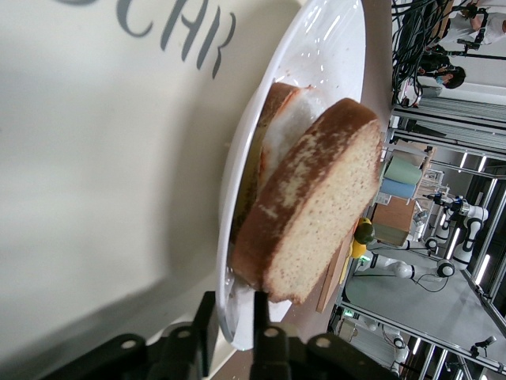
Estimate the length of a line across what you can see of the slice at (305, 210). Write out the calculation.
Real span ≈ 9.9 cm
Edges: (255, 287), (371, 112)
Apparent span = √((371 - 255)² + (287 - 112)²) = 210 px
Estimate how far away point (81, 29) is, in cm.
8.2
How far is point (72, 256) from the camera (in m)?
0.098
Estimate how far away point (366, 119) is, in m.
0.142
